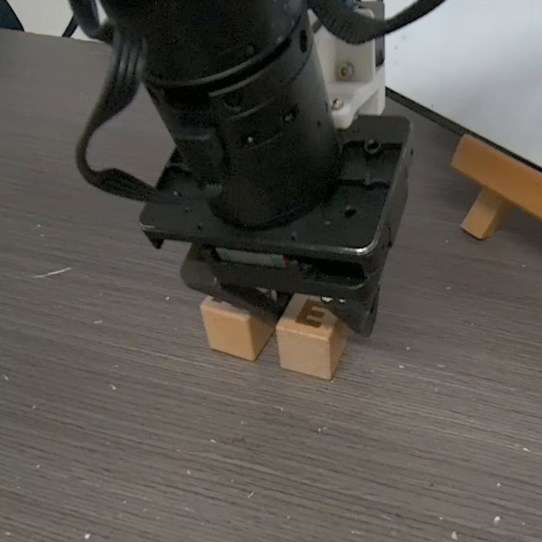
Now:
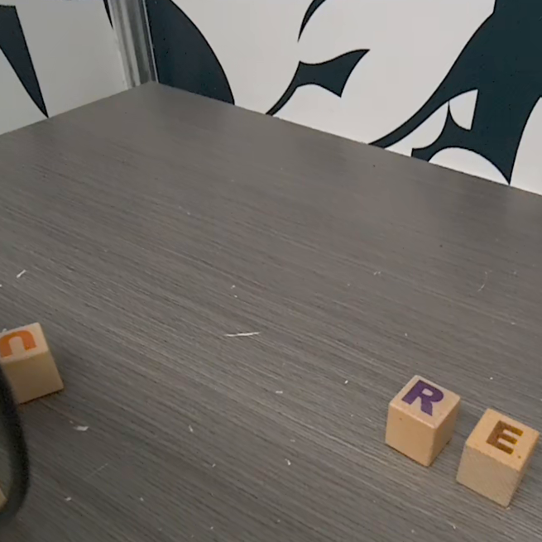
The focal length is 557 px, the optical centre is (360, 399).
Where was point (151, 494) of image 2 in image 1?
out of view
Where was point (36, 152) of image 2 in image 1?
out of view
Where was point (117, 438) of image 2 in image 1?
out of view
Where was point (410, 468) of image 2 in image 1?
[236, 366]
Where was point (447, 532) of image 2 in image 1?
[274, 416]
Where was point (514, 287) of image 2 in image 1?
hidden
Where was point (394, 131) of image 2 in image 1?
hidden
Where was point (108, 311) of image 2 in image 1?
out of view
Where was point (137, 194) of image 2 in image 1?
out of view
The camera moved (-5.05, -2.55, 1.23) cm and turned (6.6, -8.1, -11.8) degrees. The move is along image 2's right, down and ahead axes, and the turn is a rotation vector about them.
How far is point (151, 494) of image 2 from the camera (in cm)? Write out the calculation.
Match in image 1: out of view, so can't triangulate
Depth ≈ 28.6 cm
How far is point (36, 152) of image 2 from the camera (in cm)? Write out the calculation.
Match in image 1: out of view, so can't triangulate
Depth ≈ 60.0 cm
